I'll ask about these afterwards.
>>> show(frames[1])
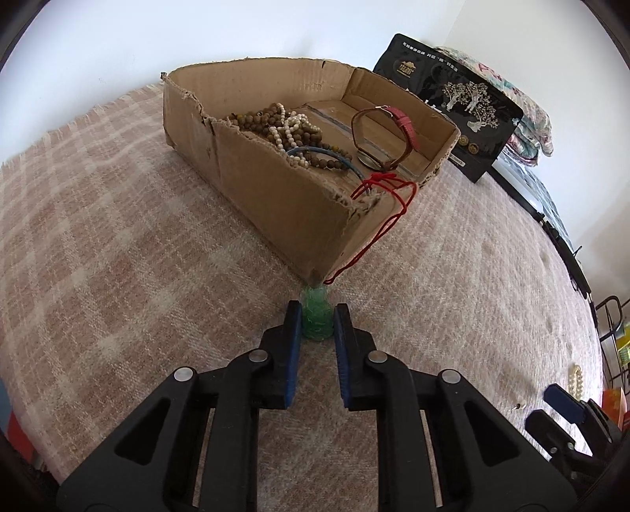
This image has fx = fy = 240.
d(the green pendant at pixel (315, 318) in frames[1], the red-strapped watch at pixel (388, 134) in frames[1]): 25.4 centimetres
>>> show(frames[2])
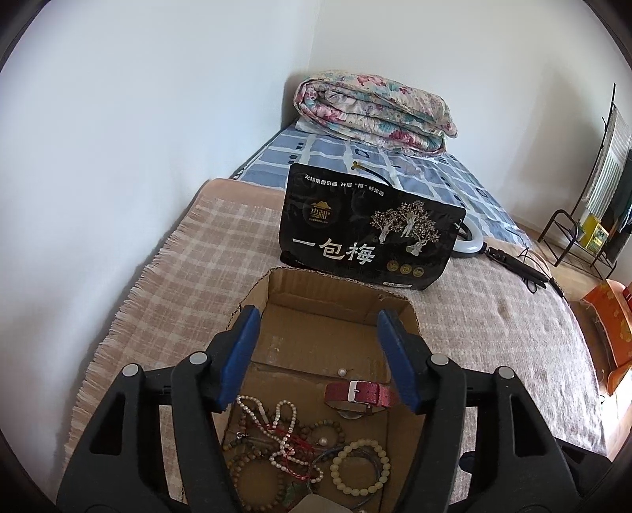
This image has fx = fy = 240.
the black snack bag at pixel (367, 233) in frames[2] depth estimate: 30.8 centimetres
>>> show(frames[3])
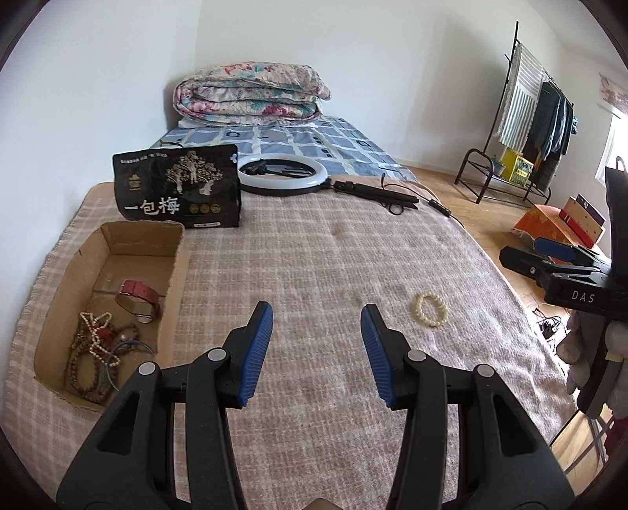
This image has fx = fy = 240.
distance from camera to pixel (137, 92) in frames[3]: 54.8 centimetres
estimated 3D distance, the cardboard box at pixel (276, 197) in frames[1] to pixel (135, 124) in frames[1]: 20.5 centimetres
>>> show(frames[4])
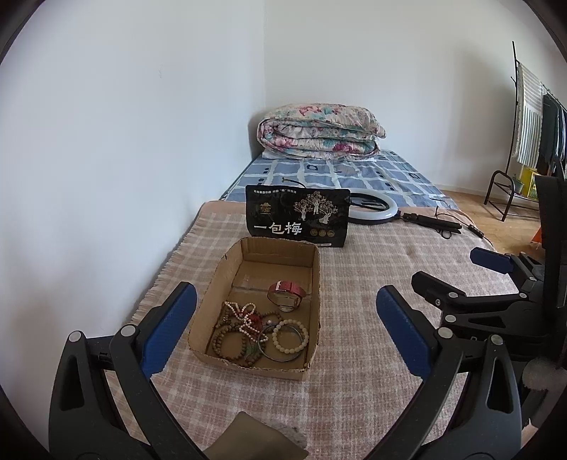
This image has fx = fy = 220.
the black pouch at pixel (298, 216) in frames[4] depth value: 49.7 centimetres
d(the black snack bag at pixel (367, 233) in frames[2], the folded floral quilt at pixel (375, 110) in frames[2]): 84.1 centimetres
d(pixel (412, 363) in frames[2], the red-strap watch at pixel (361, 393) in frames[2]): 12.4 centimetres
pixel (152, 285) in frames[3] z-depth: 27.7 centimetres
